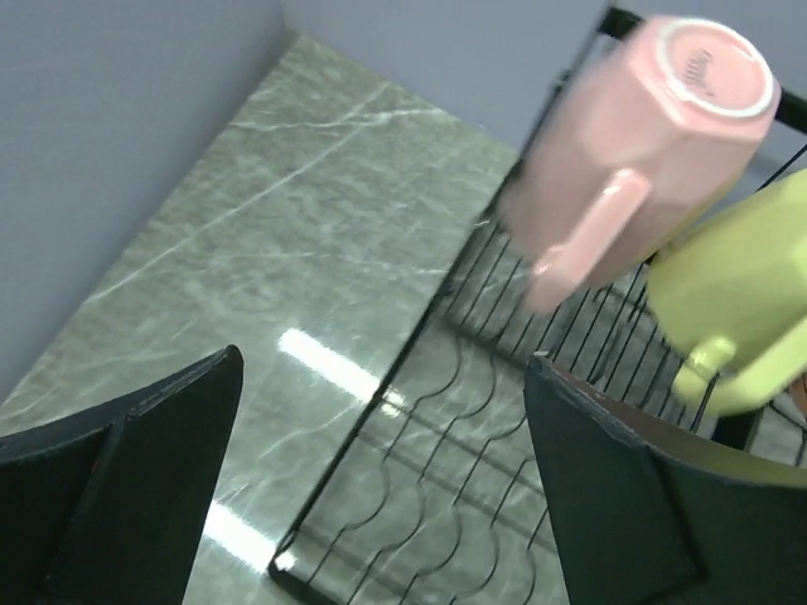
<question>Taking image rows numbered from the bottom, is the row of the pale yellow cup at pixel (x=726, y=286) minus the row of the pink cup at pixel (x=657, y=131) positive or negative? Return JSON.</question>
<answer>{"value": "negative"}</answer>
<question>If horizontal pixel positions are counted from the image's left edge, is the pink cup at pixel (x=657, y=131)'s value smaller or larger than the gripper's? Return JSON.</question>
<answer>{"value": "larger"}</answer>
